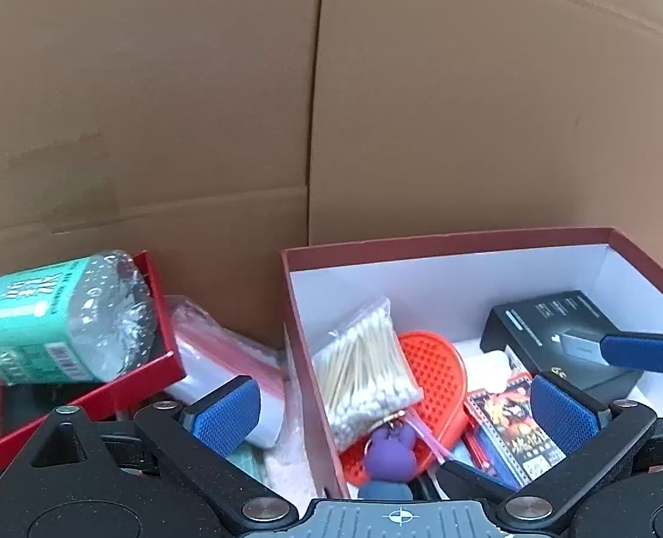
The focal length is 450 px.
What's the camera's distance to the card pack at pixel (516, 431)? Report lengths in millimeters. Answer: 247
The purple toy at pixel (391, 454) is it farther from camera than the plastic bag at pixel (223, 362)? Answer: no
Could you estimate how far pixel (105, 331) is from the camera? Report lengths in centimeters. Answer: 18.5
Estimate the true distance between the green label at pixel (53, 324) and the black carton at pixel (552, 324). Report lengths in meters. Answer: 0.331
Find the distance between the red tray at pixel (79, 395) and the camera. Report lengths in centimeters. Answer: 19.8
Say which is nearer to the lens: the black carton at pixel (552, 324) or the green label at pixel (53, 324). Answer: green label
